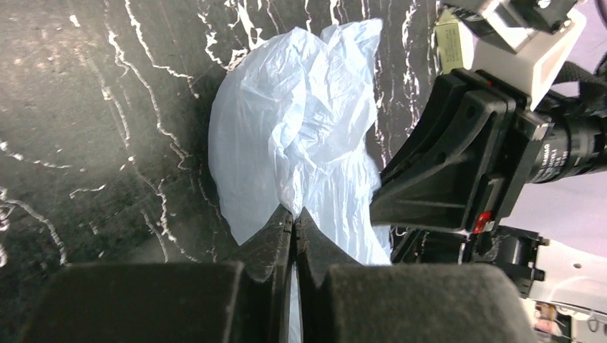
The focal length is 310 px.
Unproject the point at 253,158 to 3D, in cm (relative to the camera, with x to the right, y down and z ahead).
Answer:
(-2.1, -0.7, 14.9)

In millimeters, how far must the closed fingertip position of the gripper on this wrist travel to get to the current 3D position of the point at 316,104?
53

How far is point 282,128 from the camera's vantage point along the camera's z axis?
5.59 inches

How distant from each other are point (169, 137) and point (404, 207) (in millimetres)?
162

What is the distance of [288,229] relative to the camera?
0.372 feet

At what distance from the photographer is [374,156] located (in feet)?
1.104

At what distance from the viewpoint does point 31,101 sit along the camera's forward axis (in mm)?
114

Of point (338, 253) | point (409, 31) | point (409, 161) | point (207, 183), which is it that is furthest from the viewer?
point (409, 31)

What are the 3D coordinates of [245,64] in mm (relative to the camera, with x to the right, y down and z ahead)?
(-27, -56, 158)

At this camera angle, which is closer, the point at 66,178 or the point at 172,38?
the point at 66,178

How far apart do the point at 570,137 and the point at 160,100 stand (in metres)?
0.242

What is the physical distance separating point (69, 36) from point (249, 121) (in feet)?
0.257

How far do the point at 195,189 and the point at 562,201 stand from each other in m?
0.712

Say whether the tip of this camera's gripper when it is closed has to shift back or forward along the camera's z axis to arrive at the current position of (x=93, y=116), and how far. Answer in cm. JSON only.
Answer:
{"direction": "back", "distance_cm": 2.0}

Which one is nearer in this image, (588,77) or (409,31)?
(588,77)

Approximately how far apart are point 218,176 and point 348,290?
0.141m

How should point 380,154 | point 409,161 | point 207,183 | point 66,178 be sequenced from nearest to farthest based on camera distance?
point 66,178 < point 207,183 < point 409,161 < point 380,154

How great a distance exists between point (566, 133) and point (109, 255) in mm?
267

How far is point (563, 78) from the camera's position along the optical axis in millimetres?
183

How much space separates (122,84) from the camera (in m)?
0.137

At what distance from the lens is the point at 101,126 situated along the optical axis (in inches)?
5.21

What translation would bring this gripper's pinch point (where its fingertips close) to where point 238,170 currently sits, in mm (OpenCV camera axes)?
(-28, -20, 7)

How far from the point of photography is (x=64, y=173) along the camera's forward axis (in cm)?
12.4

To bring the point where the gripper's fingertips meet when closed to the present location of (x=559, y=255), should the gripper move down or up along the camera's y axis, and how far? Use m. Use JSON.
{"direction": "down", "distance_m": 0.078}

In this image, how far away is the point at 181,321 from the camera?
3.0 cm

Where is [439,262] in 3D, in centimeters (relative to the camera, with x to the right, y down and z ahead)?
(20.5, 12.8, 44.5)

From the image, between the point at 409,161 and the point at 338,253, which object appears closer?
the point at 338,253
